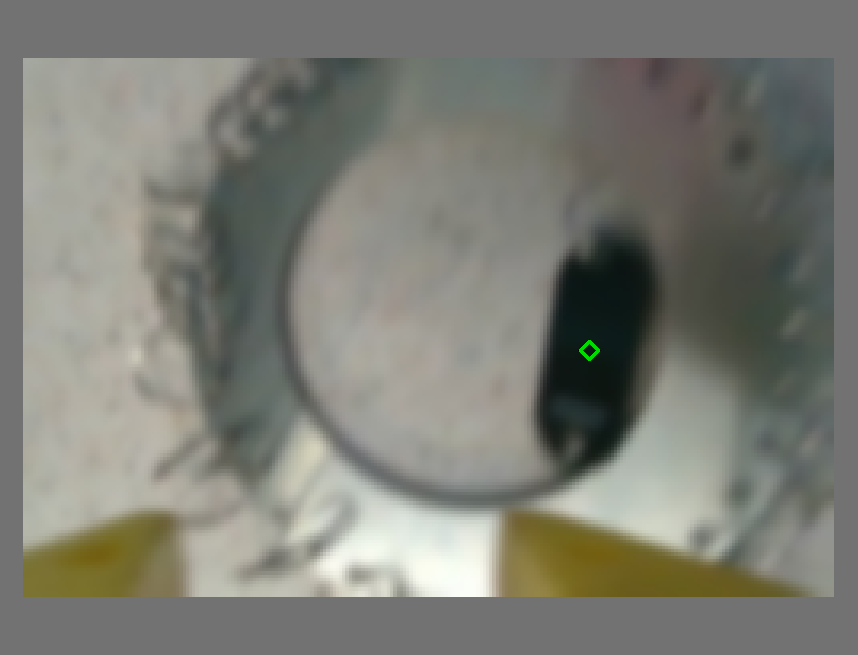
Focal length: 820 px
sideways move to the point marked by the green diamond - right 5.2 centimeters
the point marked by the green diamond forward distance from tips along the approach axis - 7.3 centimeters
